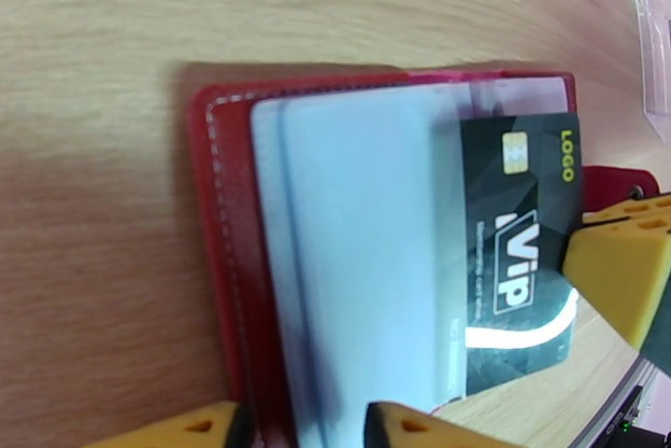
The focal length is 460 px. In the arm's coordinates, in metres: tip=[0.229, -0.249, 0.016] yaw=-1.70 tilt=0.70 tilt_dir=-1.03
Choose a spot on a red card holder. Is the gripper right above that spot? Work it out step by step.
Red card holder: pixel (219, 129)
Going straight down, the gripper lands at: (300, 412)
Offset right in the picture ≈ -0.016 m
Offset up in the picture ≈ 0.060 m
Picture right, in the arm's axes = (cos(yaw), sin(yaw)) = (cos(-1.70), sin(-1.70)) = (-0.129, -0.992)
Picture up, in the arm's axes = (-sin(yaw), cos(yaw)) = (0.992, -0.129)
Move = offset right · picture right + offset up · picture up = -0.016 · (-0.129, -0.992) + 0.060 · (0.992, -0.129) = (0.062, 0.008) m
Target = tip + move = (0.229, -0.249) + (0.062, 0.008) = (0.291, -0.241) m
Distance to move = √(0.062² + 0.008²) = 0.063 m
Lined up (within 0.02 m)? 0.063 ≥ 0.02, so no
